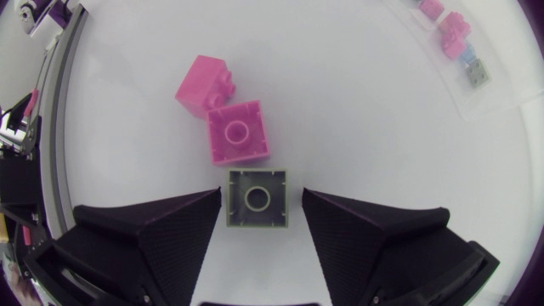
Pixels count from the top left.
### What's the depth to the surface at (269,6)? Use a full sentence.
Along the camera's viewing axis, the surface at (269,6) is 15.4 centimeters out.

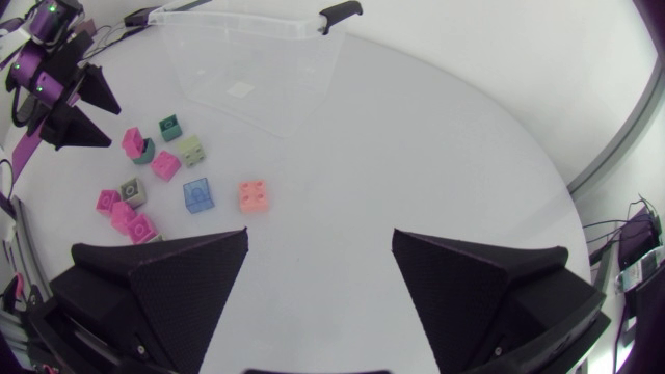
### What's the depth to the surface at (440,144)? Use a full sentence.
Along the camera's viewing axis, the surface at (440,144) is 37.0 centimeters out.

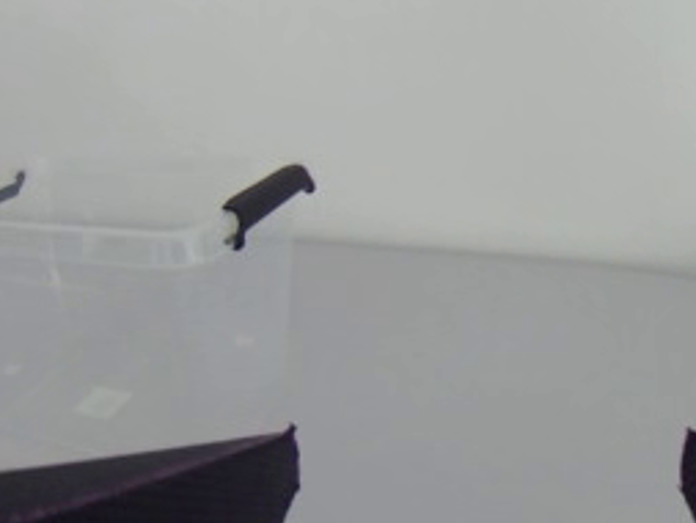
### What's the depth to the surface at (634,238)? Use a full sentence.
Along the camera's viewing axis, the surface at (634,238) is 72.0 centimeters out.

